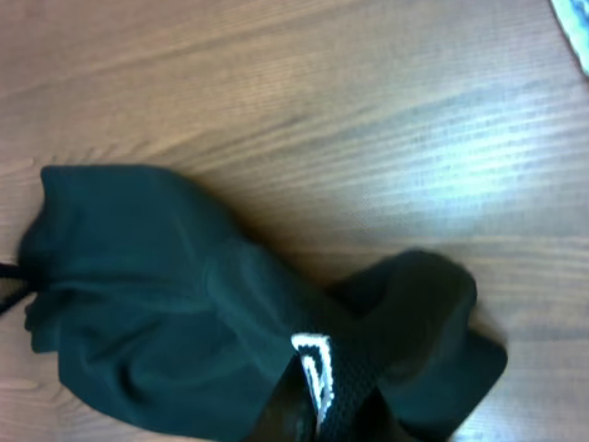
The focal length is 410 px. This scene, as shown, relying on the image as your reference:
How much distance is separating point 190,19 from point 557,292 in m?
0.431

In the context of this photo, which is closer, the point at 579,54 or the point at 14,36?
the point at 579,54

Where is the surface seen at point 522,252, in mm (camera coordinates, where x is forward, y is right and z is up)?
(304, 179, -25)

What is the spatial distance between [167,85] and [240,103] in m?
0.094

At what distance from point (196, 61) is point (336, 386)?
16.56 inches

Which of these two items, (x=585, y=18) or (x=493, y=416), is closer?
(x=585, y=18)

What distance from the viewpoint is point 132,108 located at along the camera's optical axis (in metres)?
0.464

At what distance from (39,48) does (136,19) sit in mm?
156

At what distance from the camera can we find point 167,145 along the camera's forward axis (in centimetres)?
44.5

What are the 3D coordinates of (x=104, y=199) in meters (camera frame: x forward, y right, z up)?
(0.450, -0.203, 0.024)

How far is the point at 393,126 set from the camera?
1.131 feet

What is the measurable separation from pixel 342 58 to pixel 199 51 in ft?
0.519

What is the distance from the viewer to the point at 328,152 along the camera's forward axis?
0.369 metres

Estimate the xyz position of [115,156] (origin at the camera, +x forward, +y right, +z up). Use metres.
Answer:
(0.475, -0.202, 0.073)

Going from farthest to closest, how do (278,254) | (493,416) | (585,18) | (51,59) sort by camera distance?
1. (51,59)
2. (278,254)
3. (493,416)
4. (585,18)

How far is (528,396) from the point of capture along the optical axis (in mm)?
304

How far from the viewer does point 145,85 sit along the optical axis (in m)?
0.456

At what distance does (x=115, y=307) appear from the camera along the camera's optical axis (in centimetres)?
45.3

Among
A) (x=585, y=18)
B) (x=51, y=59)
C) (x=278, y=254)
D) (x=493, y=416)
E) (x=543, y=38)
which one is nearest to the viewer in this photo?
(x=585, y=18)

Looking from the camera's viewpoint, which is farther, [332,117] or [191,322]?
[191,322]

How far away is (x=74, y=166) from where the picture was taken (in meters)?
0.485

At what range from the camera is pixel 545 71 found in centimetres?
29.4

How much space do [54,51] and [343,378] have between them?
1.915 feet
